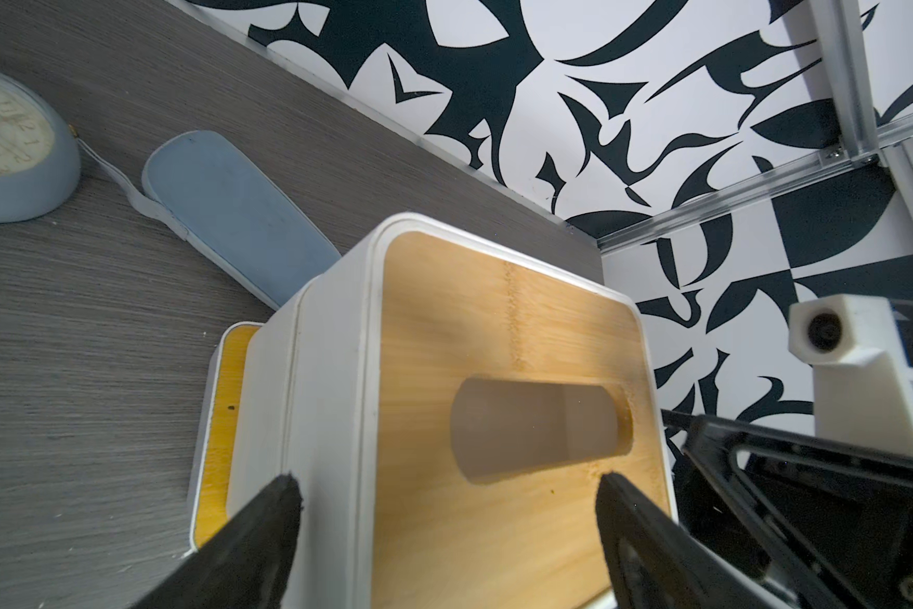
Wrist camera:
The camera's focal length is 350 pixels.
How far away does the bamboo-lidded box at pixel [448, 383] sit from the point where this was shot? A rough figure will do. Write numbers in words.

Eleven centimetres

For the hand to aim right at the bamboo-lidded box at pixel [448, 383], up or down according to its camera?

Up

